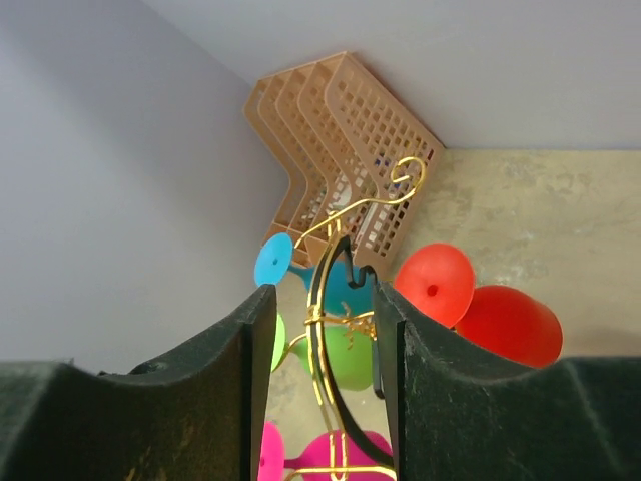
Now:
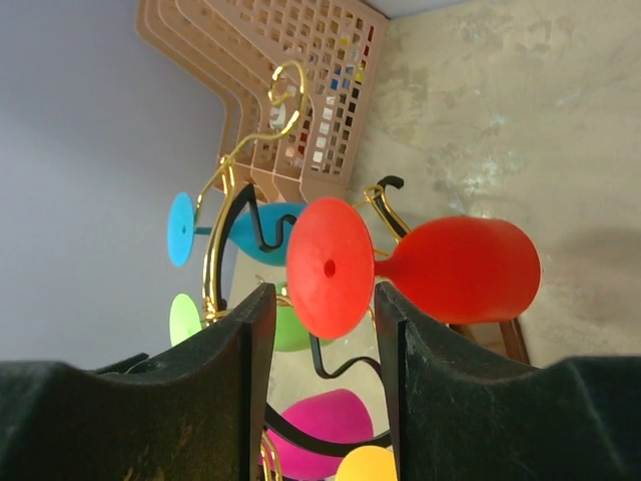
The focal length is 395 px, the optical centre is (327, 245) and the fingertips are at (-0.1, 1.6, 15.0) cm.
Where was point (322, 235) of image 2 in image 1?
[429, 267]
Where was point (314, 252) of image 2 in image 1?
[421, 278]
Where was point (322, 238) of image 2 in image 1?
[428, 269]
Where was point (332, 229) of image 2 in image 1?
[439, 264]
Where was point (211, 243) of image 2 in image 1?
[318, 269]
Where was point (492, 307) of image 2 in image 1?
[526, 357]
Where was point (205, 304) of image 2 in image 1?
[310, 311]
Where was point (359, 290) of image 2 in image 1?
[455, 309]
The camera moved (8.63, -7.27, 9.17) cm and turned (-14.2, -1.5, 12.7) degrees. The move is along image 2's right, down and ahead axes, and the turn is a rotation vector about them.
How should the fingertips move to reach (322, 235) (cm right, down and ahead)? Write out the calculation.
Match in image 1: (429, 267)
Lens distortion: small
Without the rotation = (429, 267) rotated by (14.2, 1.5, -12.7) degrees = (434, 144)
Shift in x = 434 - 322 = 112 px
Pixels from centre = 434 - 327 = 107 px
Depth = (focal length × move right - pixels from centre × move ahead) / shift = (395 × 8.63 - 107 × 9.17) / 112 = (3408.85 - 981.19) / 112 = 2427.66 / 112 = 21.7 cm
Right of the camera = (x - centre x) × depth / focal length = (322 - 327) × 21.7 / 395 = -0.3 cm
Down from the camera = (y - centre y) × depth / focal length = (235 - 245) × 21.7 / 395 = -0.5 cm
Offset = (right, down, depth) - fingertips = (-0.3, -0.5, 21.7) - (-0.1, 1.6, 15.0) = (-0.2, -2.1, 6.7) cm
Between the fingers? no
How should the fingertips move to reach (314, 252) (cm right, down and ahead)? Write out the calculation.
Match in image 1: (421, 278)
Lens distortion: small
Without the rotation = (421, 278) rotated by (14.2, 1.5, -12.7) degrees = (428, 157)
Shift in x = 428 - 314 = 114 px
Pixels from centre = 428 - 327 = 101 px
Depth = (focal length × move right - pixels from centre × move ahead) / shift = (395 × 8.63 - 101 × 9.17) / 114 = (3408.85 - 926.17) / 114 = 2482.68 / 114 = 21.8 cm
Right of the camera = (x - centre x) × depth / focal length = (314 - 327) × 21.8 / 395 = -0.7 cm
Down from the camera = (y - centre y) × depth / focal length = (252 - 245) × 21.8 / 395 = 0.4 cm
Offset = (right, down, depth) - fingertips = (-0.7, 0.4, 21.8) - (-0.1, 1.6, 15.0) = (-0.6, -1.2, 6.8) cm
Between the fingers? no
